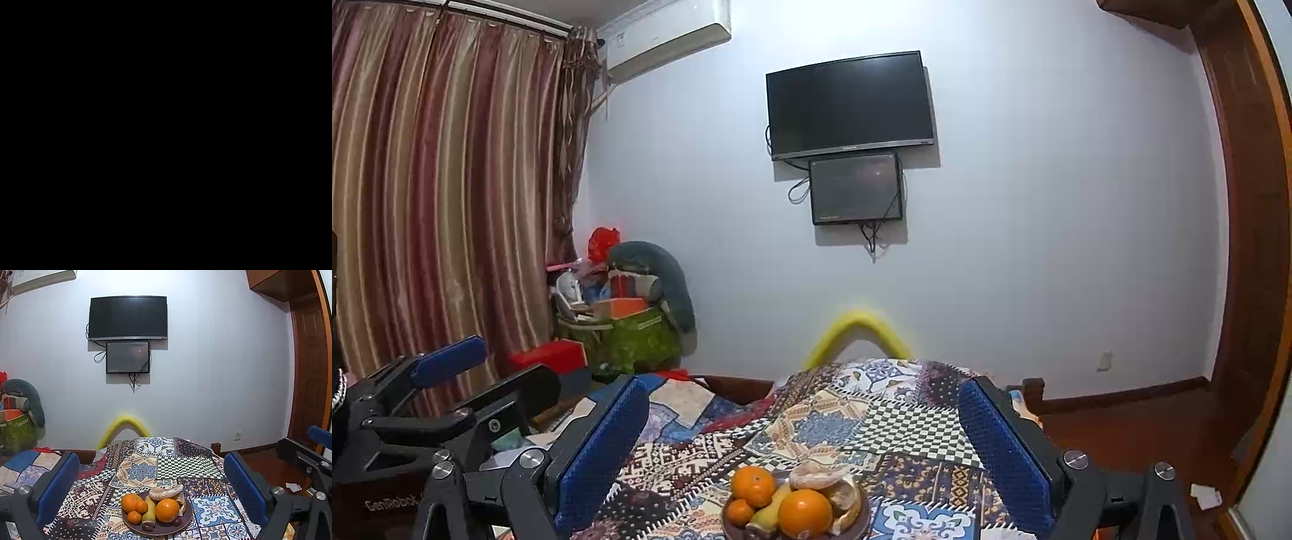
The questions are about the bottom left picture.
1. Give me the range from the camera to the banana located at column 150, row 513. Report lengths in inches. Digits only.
15.1
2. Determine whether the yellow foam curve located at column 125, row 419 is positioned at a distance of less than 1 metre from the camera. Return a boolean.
false
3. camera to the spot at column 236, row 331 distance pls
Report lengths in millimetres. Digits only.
1662
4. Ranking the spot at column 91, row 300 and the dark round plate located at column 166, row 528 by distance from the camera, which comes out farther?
spot at column 91, row 300
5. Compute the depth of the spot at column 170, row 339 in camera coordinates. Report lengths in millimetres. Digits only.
1568
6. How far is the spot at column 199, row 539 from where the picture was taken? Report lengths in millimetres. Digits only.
320
